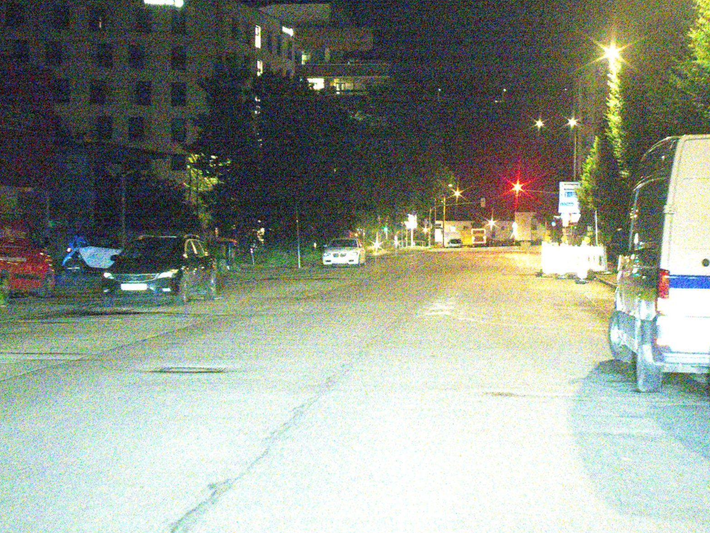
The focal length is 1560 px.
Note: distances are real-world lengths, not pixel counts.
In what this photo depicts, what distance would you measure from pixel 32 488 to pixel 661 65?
34.4 metres

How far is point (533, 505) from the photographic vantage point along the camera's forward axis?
29.7 feet

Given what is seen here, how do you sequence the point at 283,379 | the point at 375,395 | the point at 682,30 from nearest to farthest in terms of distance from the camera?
the point at 375,395 → the point at 283,379 → the point at 682,30

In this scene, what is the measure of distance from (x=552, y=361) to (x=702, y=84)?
19.7 metres

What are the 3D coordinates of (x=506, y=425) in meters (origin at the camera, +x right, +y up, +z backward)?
(1.25, -1.30, -12.88)

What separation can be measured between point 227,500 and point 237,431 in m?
3.09

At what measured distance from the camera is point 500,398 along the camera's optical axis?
49.0ft

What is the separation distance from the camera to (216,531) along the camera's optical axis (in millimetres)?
8102

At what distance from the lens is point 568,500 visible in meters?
9.16

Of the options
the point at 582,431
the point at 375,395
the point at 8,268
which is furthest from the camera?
the point at 8,268

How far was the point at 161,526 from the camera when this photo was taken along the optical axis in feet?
26.9

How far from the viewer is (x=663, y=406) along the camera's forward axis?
14.5 m

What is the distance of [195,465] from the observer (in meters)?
10.5

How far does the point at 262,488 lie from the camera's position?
9508 millimetres

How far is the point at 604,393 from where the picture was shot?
51.2 ft

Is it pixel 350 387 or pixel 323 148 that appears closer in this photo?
pixel 350 387

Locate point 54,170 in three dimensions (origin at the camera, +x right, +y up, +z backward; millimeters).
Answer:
(-10562, 3340, -54914)

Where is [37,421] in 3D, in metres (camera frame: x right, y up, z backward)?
(-2.58, -1.25, -12.73)

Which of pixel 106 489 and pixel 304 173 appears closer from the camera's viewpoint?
pixel 106 489

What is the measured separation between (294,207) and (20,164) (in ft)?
87.6

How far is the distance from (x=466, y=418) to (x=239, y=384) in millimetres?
3413

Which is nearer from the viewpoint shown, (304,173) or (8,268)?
(8,268)

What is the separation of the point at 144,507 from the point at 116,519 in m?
0.26
